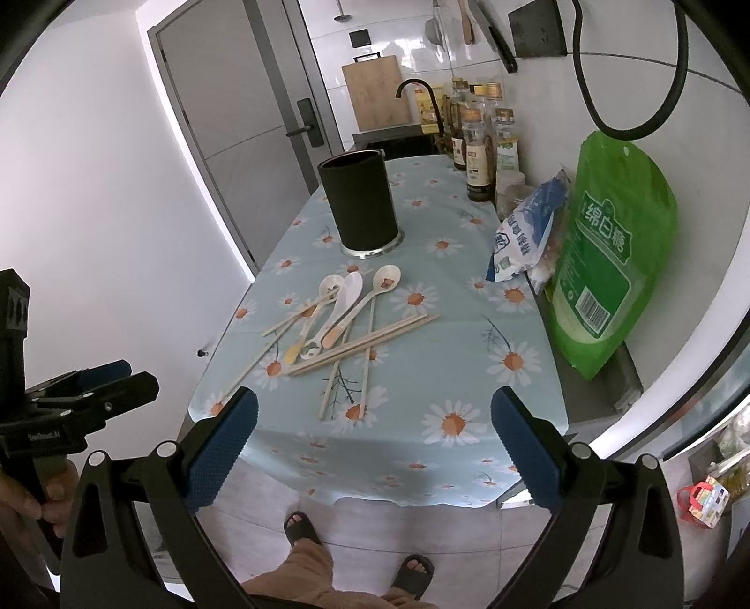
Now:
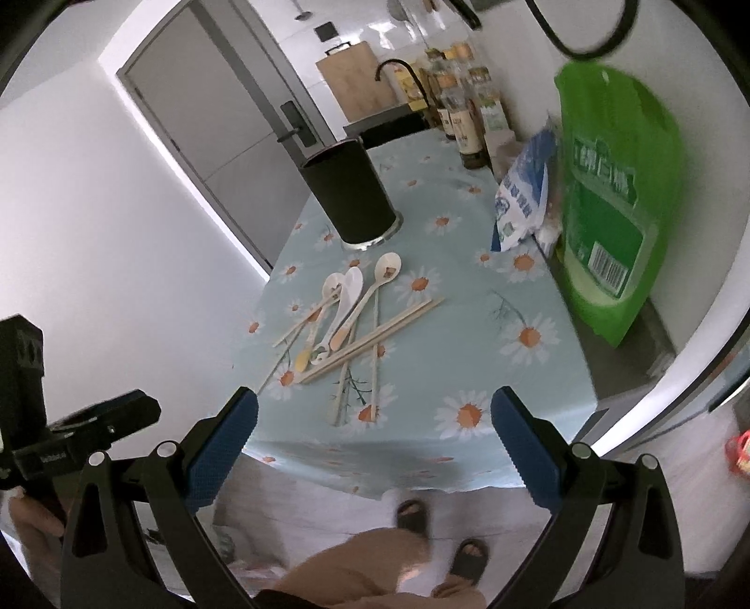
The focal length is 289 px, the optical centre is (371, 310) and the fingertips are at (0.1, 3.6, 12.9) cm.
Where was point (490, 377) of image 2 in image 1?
[476, 392]
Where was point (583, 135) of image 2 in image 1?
[593, 194]
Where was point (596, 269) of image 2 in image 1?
[583, 310]
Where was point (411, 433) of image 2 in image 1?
[398, 434]
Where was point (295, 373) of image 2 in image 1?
[283, 364]
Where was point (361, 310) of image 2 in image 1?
[356, 314]
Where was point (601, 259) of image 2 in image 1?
[588, 303]
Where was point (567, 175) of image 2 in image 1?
[571, 225]
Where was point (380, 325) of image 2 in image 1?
[374, 331]
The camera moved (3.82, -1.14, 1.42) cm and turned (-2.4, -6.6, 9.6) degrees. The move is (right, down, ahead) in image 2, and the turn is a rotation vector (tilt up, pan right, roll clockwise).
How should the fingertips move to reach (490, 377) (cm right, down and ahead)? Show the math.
Match in image 1: (476, 392)
Lens distortion: small
Corrected for the turn = (476, 392) rotated by (2.4, 6.6, -9.6) degrees = (526, 361)
Disparity in x = 526 - 490 = 36 px
Pixels from centre = 526 - 371 = 155 px
Depth = (focal length × move right - pixels from centre × move ahead) / disparity = (289 × 3.82 - 155 × 1.42) / 36 = (1103.98 - 220.1) / 36 = 883.88 / 36 = 24.6 cm
Right of the camera ≈ 11.0 cm
Down from the camera ≈ 6.3 cm
From the fingertips = (right, down, depth) - fingertips = (11.0, 6.3, 24.6) - (0.1, 3.6, 12.9) = (10.9, 2.7, 11.7) cm
Would closing now pinch that exact spot? no
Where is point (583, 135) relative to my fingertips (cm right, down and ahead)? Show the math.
Match in image 1: (593, 194)
Lens distortion: large, but it mostly cancels out here
Corrected for the turn = (593, 194) rotated by (2.4, 6.6, -9.6) degrees = (630, 124)
Disparity in x = 630 - 583 = 47 px
Pixels from centre = 630 - 371 = 259 px
Depth = (focal length × move right - pixels from centre × move ahead) / disparity = (289 × 3.82 - 259 × 1.42) / 47 = (1103.98 - 367.78) / 47 = 736.2 / 47 = 15.7 cm
Right of the camera ≈ 17.7 cm
Down from the camera ≈ -14.7 cm
From the fingertips = (right, down, depth) - fingertips = (17.7, -14.7, 15.7) - (0.1, 3.6, 12.9) = (17.6, -18.3, 2.8) cm
Would closing now pinch that exact spot? no
